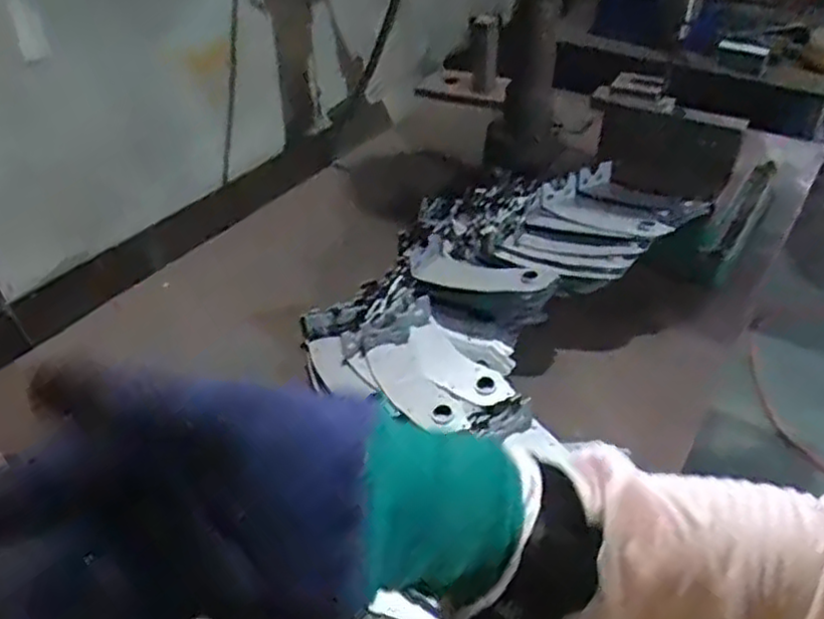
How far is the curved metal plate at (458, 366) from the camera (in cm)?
90.7
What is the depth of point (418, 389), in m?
0.866
